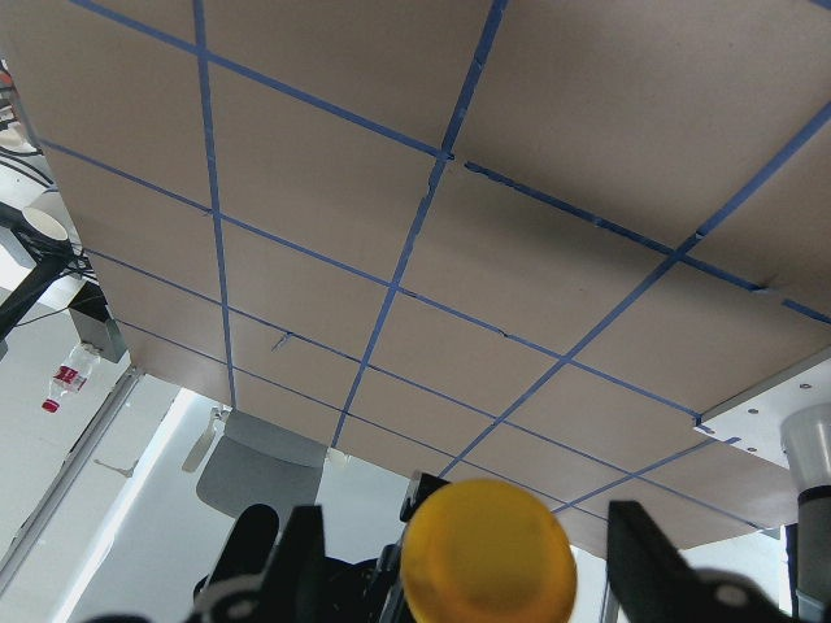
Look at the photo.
(1) Say the depth of the yellow button @ (486, 558). In millimetres, please.
Solution: 128 mm
